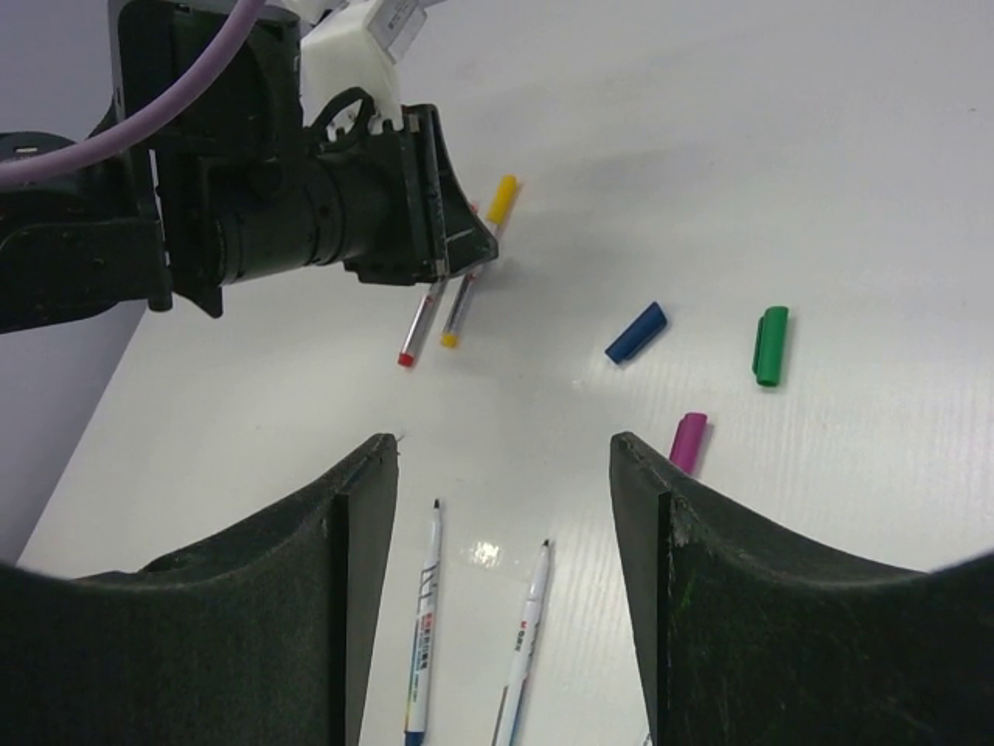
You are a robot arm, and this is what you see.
**Question:** With respect to the TCP, which is closer, the blue cap at pixel (636,333) or the purple cap at pixel (687,442)?
**Answer:** the purple cap

**Question:** From the wrist camera, does the green cap at pixel (771,344) show up left or right of the gripper?
**Answer:** right

**Question:** In the direction the fingers point, how far is the green cap at pixel (771,344) ahead of the jaws? Use inches.
**Answer:** 5.0 inches

